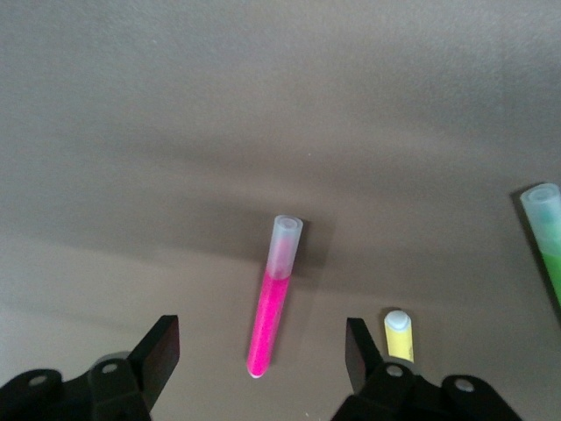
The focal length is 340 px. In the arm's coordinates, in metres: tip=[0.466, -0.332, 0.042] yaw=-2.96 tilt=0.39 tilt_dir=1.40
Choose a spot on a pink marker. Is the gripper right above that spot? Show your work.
Pink marker: at (273, 307)
Going straight down, the gripper lands at: (275, 287)
Gap right in the picture: about -0.002 m
Gap up in the picture: about -0.017 m
Picture right, in the arm's axes = (cos(yaw), sin(yaw)) = (cos(-2.96), sin(-2.96)) = (-0.984, -0.181)
Picture up, in the arm's axes = (-sin(yaw), cos(yaw)) = (0.181, -0.984)
Move = gap right * picture right + gap up * picture up = -0.002 * (-0.984, -0.181) + (-0.017) * (0.181, -0.984) = (-0.001, 0.017) m
Target = tip + move = (0.466, -0.332) + (-0.001, 0.017) = (0.465, -0.315) m
Distance to move = sqrt((-0.001)^2 + 0.017^2) = 0.017 m
Lined up (within 0.02 m)? 0.017 < 0.02, so yes
